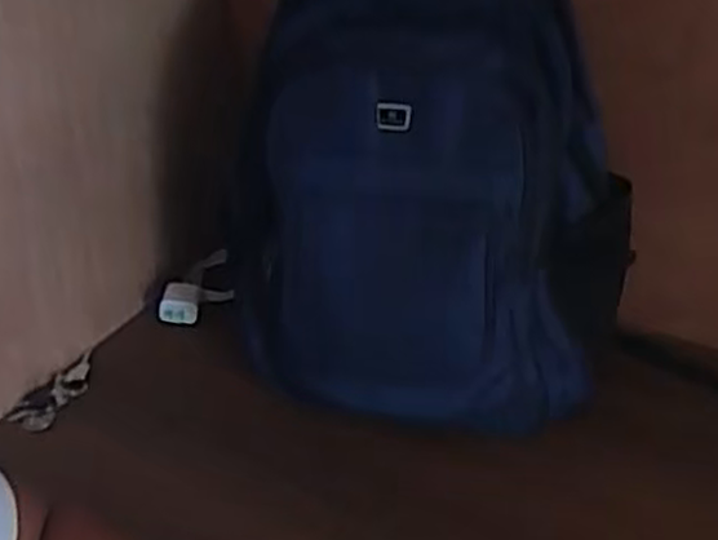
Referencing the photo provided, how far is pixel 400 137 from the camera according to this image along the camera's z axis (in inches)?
33.49

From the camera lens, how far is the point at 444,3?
2.586ft

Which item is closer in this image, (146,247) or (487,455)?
(487,455)

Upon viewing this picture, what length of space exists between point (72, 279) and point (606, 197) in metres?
0.542

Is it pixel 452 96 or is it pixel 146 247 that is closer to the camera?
pixel 452 96

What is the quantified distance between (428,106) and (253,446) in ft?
1.260

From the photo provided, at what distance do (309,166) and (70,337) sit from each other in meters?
0.349

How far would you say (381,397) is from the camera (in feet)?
2.938

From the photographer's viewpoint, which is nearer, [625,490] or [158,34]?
[625,490]

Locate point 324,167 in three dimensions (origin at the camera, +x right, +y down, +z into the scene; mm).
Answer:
(-31, -92, 866)

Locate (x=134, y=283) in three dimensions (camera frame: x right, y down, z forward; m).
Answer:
(-0.255, 0.015, 1.100)

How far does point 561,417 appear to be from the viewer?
0.905m

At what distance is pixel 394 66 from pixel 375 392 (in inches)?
11.66

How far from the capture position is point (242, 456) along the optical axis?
3.160 ft

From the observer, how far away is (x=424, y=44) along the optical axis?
0.823 metres

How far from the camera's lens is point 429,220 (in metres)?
0.852

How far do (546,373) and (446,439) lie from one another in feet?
0.363

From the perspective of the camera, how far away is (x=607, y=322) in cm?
89.6

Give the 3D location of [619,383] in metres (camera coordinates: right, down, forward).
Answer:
(0.246, 0.106, 0.930)

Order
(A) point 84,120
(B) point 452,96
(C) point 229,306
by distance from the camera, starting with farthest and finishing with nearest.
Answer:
(C) point 229,306 → (A) point 84,120 → (B) point 452,96

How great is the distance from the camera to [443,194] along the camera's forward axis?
32.94 inches

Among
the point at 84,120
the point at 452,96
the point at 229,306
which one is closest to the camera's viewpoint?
the point at 452,96

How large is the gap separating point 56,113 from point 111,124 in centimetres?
7.6
